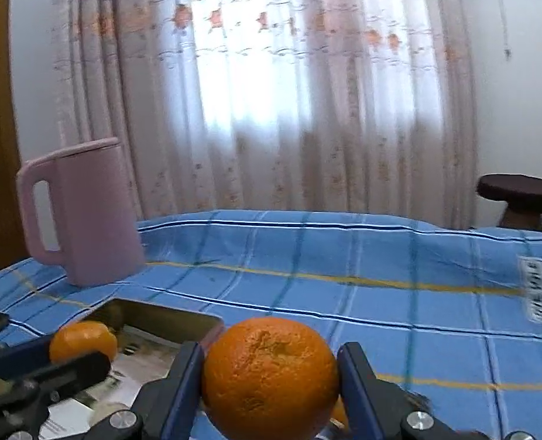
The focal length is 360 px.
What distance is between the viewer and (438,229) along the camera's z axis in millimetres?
425

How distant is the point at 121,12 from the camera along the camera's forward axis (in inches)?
38.40

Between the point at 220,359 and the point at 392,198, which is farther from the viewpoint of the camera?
the point at 392,198

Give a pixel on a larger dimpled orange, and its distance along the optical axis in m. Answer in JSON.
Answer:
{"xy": [270, 391], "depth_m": 0.093}

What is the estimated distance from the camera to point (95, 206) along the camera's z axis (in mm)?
487

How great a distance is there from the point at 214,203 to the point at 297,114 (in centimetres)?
52.2

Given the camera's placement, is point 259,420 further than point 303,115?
No

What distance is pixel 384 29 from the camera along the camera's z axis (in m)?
1.617

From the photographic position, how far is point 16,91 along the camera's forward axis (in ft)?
2.985

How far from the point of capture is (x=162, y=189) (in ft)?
3.815

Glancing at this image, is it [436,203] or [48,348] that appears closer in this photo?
[48,348]

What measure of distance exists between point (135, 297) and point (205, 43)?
1023 millimetres

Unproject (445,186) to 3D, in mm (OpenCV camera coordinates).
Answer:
(1083, -230, 2058)

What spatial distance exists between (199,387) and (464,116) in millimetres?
2467

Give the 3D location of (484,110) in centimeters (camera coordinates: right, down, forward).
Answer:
(147.2, -79.6, 210.7)

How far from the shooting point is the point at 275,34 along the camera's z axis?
1312 mm

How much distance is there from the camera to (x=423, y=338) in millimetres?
306

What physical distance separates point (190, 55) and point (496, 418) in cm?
123.3
